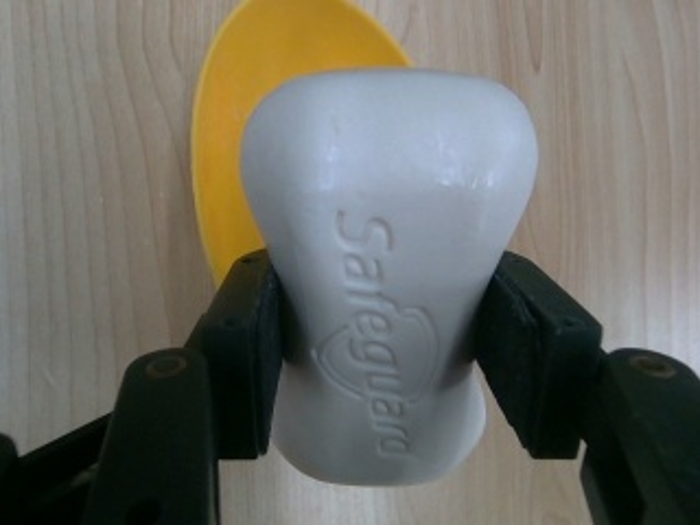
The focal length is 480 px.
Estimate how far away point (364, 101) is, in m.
0.076
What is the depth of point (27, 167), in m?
0.168
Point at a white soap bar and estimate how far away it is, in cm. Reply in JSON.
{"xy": [390, 152], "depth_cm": 7.4}
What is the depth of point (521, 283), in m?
0.084
